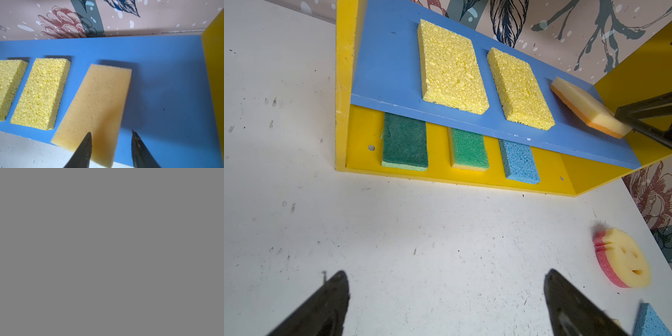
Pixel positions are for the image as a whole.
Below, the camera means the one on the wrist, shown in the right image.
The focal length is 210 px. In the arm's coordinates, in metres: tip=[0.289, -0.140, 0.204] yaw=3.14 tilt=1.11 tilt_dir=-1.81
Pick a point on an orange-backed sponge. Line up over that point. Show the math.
Orange-backed sponge: pixel (588, 109)
Where the gripper would land: (375, 297)
Error right in the picture ≈ 0.228 m
Error up in the picture ≈ 0.209 m
Picture right, in the arm's axes = (cos(yaw), sin(yaw)) = (cos(3.14), sin(3.14)) = (-1.000, 0.002)
Picture up, in the arm's axes = (-sin(yaw), cos(yaw)) = (-0.002, -1.000)
Move = error right · picture right + error up · picture up = 0.228 · (-1.000, 0.002) + 0.209 · (-0.002, -1.000) = (-0.228, -0.209) m
New position = tip + move = (0.289, -0.140) + (-0.228, -0.209) = (0.061, -0.349) m
Length of the move = √((-0.228)² + (-0.209)²) = 0.309 m
Lined up already (within 0.02 m)? 0.309 ≥ 0.02, so no
